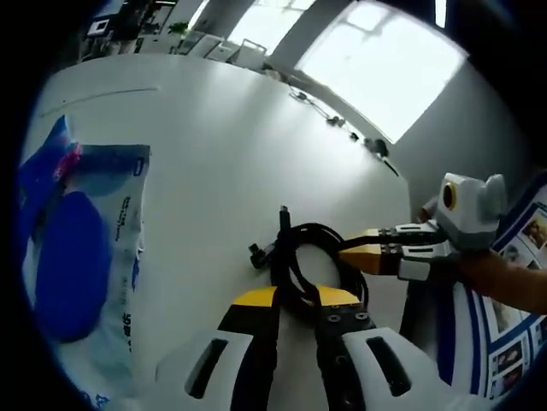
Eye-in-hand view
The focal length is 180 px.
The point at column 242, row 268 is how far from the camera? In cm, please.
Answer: about 13.2 cm
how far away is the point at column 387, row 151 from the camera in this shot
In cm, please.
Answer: about 101.8 cm
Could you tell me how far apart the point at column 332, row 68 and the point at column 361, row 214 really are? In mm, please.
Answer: about 2330 mm
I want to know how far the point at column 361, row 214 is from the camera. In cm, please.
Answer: about 31.2 cm
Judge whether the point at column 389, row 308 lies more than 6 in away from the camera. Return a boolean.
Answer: true
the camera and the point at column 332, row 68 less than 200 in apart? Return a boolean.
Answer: true
